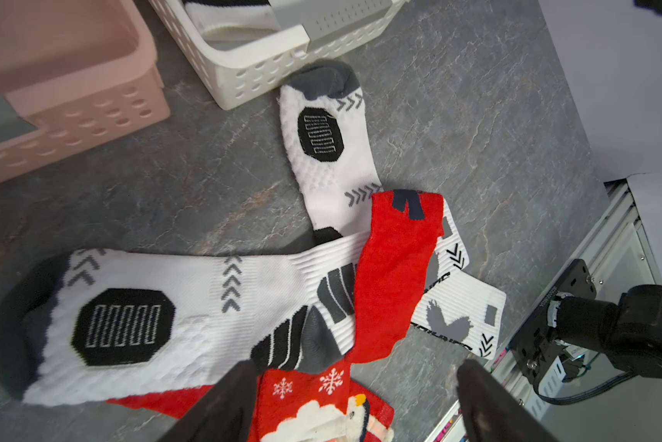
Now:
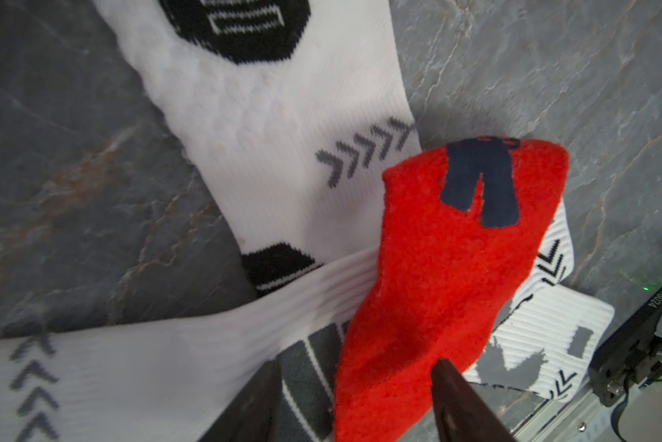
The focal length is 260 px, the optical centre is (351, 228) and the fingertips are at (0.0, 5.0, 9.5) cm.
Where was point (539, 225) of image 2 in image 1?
[434, 222]
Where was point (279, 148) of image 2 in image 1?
[332, 190]
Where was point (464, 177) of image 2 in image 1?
[400, 199]
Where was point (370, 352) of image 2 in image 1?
[368, 268]
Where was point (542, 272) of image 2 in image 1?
[453, 260]
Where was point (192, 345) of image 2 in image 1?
[289, 265]
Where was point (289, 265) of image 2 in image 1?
[332, 236]
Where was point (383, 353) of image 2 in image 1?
[373, 268]
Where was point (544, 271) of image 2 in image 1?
[454, 260]
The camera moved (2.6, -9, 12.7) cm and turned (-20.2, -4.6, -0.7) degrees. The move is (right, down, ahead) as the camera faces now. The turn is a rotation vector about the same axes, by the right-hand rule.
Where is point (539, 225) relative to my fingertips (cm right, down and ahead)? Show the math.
Match in image 1: (434, 222)
Lens distortion: small
Without the rotation = (434, 222) rotated by (20.2, 4.6, 0.7) degrees = (466, 125)
Shift in y = 125 - 225 = -100 px
Pixels from centre = 125 - 228 = -103 px
Depth = (focal length * move down - pixels from centre * move ahead) / shift = (260 * (-9) - (-103) * 12.7) / (-100) = (-2340 - (-1308.1)) / (-100) = -1031.9 / (-100) = 10.3 cm
Right of the camera = (x - centre x) * depth / focal length = (539 - 351) * 10.3 / 260 = 7.4 cm
Down from the camera = (y - centre y) * depth / focal length = (225 - 228) * 10.3 / 260 = -0.1 cm
From the fingertips = (right, down, depth) - fingertips = (7.4, -0.1, 10.3) - (0.0, 5.0, 9.5) = (7.4, -5.1, 0.8) cm
Between the fingers? no
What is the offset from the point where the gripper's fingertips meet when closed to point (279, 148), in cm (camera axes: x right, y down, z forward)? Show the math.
Match in image 1: (332, 190)
Lens distortion: small
Without the rotation = (332, 190) rotated by (20.2, 4.6, 0.7) degrees = (353, 87)
Shift in x = 353 - 279 = 74 px
Pixels from centre = 353 - 351 = 2 px
Depth = (focal length * move right - pixels from centre * move ahead) / shift = (260 * 2.6 - 2 * 12.7) / 74 = (676 - 25.4) / 74 = 650.6 / 74 = 8.8 cm
Right of the camera ≈ -2.4 cm
Down from the camera ≈ -2.5 cm
From the fingertips = (right, down, depth) - fingertips = (-2.4, -2.5, 8.8) - (0.0, 5.0, 9.5) = (-2.4, -7.5, -0.7) cm
Between the fingers? no
